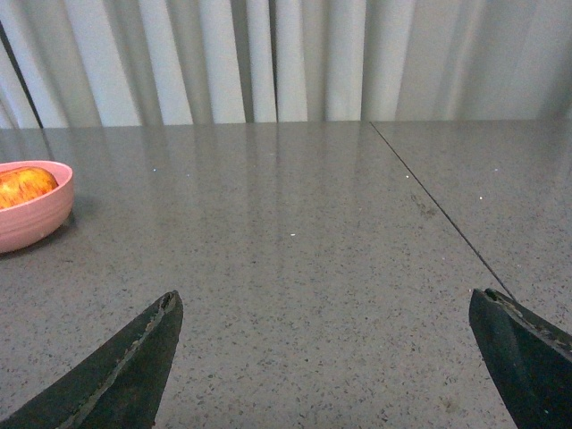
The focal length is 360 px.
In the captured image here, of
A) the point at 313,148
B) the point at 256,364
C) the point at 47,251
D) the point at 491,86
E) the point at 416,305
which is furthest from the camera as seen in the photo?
the point at 491,86

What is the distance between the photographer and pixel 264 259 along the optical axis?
32.4cm

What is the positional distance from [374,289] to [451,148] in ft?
1.288

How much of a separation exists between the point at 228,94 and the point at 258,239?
425mm

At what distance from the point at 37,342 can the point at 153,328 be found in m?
0.225

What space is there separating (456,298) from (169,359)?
248 mm

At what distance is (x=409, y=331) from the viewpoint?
249 mm

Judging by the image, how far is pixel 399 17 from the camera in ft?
2.043

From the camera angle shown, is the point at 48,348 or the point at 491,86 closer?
the point at 48,348

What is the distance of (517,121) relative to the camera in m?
0.721

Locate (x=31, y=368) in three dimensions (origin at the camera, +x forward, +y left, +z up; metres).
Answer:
(0.229, 0.165, -0.097)

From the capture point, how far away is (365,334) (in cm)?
24.7

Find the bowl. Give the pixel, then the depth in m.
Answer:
[31, 219], 0.318 m

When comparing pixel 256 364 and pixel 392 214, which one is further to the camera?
pixel 392 214

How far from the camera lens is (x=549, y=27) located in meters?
0.654

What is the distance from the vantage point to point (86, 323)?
0.261 metres

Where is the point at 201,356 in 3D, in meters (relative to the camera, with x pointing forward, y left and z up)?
(0.235, 0.056, -0.091)

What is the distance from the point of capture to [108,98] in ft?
2.223
